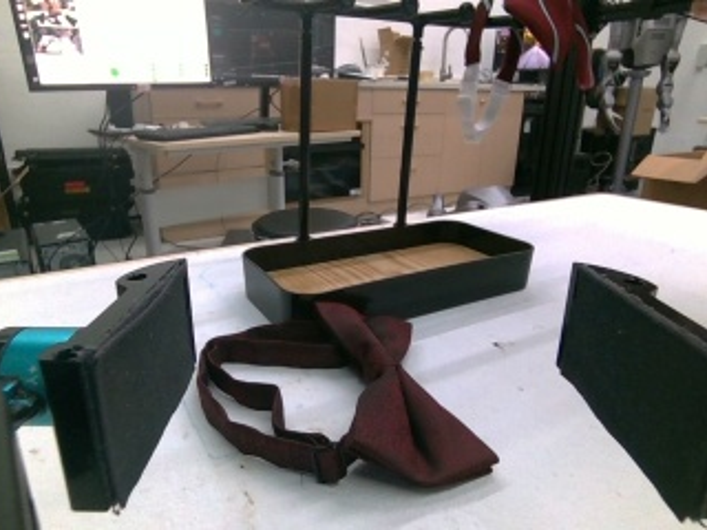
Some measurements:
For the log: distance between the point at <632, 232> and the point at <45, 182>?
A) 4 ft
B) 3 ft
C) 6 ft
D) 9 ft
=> D
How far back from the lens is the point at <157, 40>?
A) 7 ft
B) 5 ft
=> B
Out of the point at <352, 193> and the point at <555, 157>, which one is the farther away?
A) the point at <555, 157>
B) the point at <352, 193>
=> B
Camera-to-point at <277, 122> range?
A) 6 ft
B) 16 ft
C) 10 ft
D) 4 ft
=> A
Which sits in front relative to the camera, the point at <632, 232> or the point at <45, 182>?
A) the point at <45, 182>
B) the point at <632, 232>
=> B
